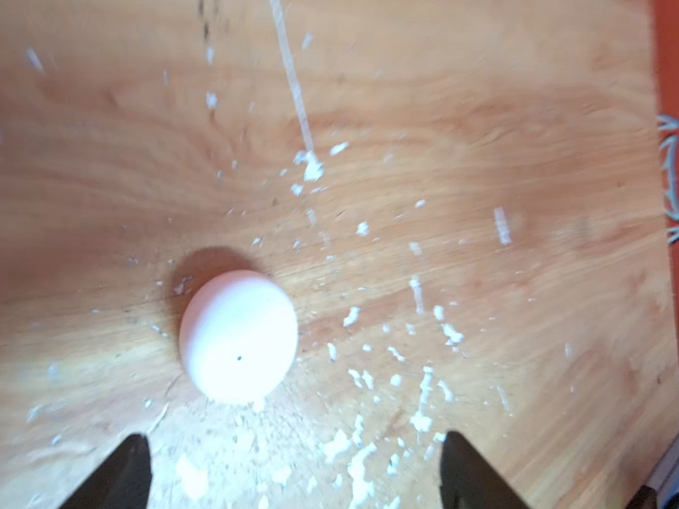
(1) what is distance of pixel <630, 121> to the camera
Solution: 0.47 meters
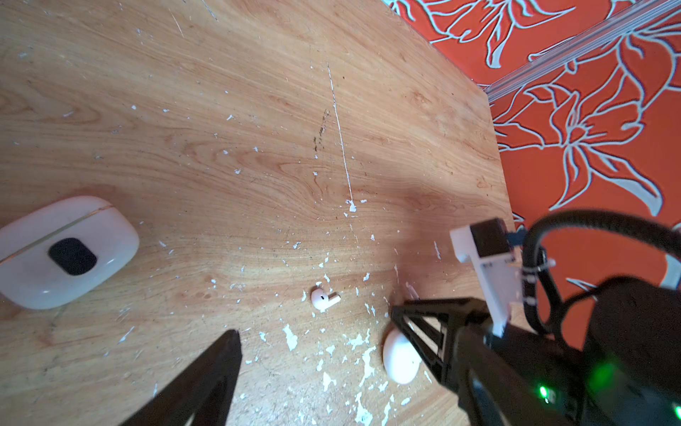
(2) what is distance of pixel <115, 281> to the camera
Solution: 0.15 meters
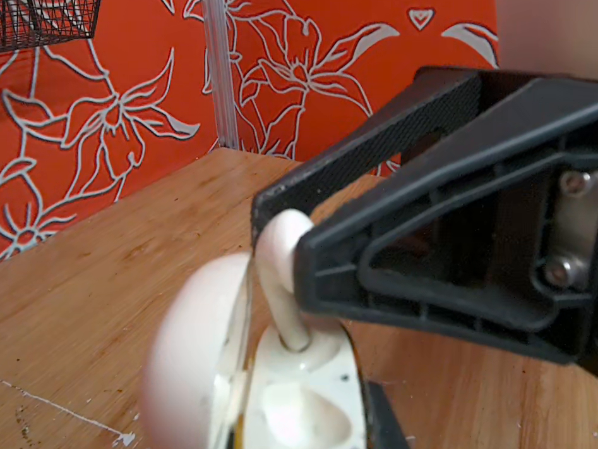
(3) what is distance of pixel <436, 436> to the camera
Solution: 0.36 meters
